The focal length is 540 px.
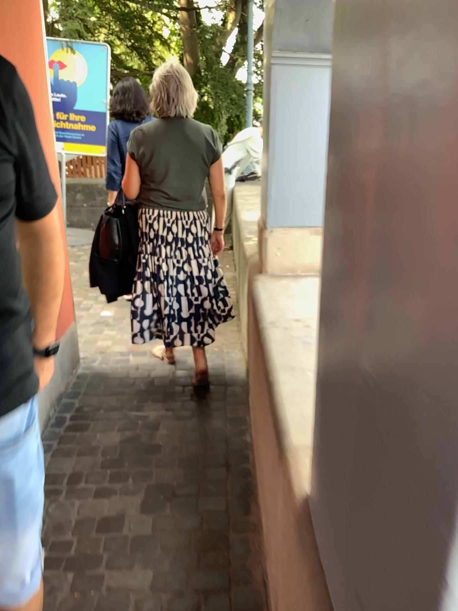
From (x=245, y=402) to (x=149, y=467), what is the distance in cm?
71

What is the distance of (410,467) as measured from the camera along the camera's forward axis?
19.3 inches

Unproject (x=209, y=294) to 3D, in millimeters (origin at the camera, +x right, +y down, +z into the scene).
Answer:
(-100, -56, 2826)

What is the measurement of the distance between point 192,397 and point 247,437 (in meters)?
0.48

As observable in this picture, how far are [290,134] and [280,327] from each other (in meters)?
0.97

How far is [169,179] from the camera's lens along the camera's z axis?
2.64 metres

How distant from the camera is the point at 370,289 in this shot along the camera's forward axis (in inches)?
24.8

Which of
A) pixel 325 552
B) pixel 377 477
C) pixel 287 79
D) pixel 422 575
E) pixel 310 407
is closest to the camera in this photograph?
pixel 422 575

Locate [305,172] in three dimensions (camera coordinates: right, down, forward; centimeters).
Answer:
(34, -60, 241)

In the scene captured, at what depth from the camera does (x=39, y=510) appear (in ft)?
3.61

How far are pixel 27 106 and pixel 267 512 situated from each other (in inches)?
43.5

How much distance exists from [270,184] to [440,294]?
214 centimetres

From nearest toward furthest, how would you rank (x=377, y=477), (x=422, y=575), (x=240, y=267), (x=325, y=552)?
1. (x=422, y=575)
2. (x=377, y=477)
3. (x=325, y=552)
4. (x=240, y=267)

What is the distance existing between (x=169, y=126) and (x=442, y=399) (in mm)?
2422

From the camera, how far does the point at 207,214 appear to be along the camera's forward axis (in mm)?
2842

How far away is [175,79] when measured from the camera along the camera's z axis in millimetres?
2535

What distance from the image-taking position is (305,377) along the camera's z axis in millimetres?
1476

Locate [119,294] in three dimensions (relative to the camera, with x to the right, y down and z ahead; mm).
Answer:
(-594, -58, 2925)

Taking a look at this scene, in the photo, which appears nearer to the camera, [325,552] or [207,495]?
[325,552]

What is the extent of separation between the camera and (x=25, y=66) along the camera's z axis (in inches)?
91.4

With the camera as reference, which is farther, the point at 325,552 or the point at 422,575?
the point at 325,552

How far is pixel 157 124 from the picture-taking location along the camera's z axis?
2.60 m

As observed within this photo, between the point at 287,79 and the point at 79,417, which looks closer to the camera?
the point at 287,79
